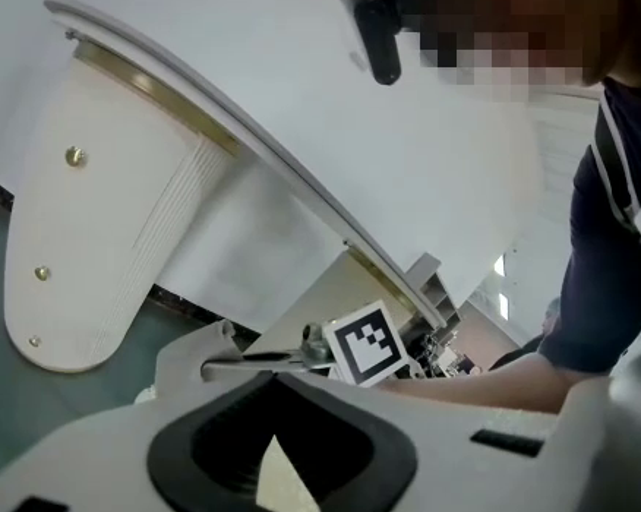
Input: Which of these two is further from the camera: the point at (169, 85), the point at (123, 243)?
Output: The point at (123, 243) is the more distant one.
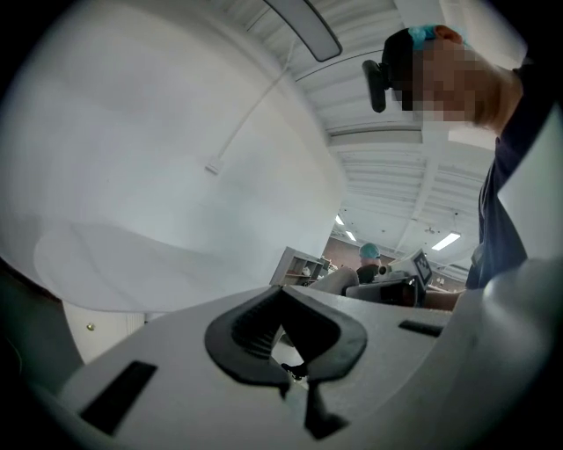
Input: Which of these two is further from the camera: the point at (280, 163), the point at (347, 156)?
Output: The point at (347, 156) is the more distant one.
